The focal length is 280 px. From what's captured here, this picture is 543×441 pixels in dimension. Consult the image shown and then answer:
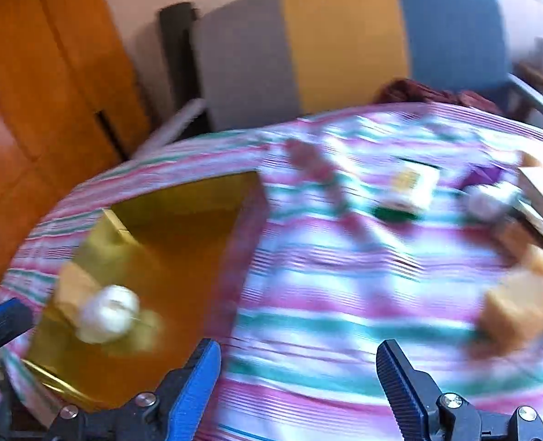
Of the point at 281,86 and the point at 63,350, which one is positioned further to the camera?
the point at 281,86

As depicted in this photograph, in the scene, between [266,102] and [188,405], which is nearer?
[188,405]

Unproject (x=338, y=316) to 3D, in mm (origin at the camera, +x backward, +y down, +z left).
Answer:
(-207, 75, -52)

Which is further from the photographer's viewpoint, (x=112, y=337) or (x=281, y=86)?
(x=281, y=86)

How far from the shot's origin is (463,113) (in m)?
0.393

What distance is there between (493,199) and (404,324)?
0.541 feet

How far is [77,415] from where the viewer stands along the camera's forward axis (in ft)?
0.181

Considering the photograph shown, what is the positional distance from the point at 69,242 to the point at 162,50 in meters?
1.126

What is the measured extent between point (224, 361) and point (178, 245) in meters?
0.173

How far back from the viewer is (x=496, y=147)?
12.68 inches

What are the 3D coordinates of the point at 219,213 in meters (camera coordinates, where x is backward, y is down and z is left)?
(-0.355, -0.010, 0.065)

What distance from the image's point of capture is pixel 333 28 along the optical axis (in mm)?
747

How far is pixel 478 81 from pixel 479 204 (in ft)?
2.557

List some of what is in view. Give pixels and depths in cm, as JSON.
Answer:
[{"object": "white-and-green packet", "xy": [409, 186], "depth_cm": 27.8}, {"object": "cloth", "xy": [322, 278], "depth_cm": 23.9}, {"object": "shiny gold tray", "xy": [217, 204], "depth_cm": 35.0}, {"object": "tan sponge", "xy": [72, 287], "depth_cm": 26.7}, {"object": "purple wrapper", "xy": [483, 174], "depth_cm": 24.3}, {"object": "rolled white sock", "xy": [109, 307], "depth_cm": 24.0}]

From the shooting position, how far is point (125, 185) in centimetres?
56.0

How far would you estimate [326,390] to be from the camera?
16.6 cm

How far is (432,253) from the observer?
23.0 centimetres

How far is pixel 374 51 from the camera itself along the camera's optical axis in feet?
2.447
